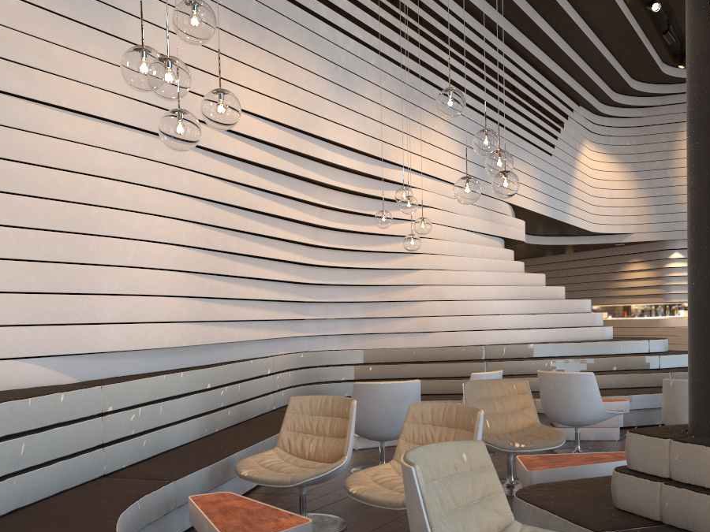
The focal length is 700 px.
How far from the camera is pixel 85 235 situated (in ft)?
13.9

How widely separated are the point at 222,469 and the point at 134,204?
5.92 feet

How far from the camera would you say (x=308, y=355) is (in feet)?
24.5

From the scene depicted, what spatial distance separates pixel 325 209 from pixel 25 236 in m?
3.38

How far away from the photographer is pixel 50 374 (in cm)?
398

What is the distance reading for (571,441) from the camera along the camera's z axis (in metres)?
6.67

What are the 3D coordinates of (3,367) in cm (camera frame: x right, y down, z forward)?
(-190, 55, 372)

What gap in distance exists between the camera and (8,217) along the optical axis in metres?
3.83

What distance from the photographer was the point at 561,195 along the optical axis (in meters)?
12.4

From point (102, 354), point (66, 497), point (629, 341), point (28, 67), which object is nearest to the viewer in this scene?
point (66, 497)

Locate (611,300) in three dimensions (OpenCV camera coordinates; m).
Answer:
(5.92, 0.80, 16.03)

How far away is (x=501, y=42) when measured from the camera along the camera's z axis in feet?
34.0

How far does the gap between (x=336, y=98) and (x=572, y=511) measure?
458 centimetres

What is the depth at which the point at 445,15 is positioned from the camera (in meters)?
8.85

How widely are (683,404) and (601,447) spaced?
62.1 inches

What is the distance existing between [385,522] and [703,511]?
1983 mm

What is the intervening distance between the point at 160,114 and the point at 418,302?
4015 millimetres

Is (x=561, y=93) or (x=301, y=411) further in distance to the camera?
(x=561, y=93)

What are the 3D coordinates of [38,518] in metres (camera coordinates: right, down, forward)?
(-1.45, 1.15, 3.08)

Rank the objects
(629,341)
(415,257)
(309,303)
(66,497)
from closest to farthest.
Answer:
(66,497), (309,303), (415,257), (629,341)

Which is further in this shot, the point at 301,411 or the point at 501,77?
the point at 501,77

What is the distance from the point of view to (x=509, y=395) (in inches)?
207

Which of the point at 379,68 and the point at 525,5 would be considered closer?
the point at 379,68
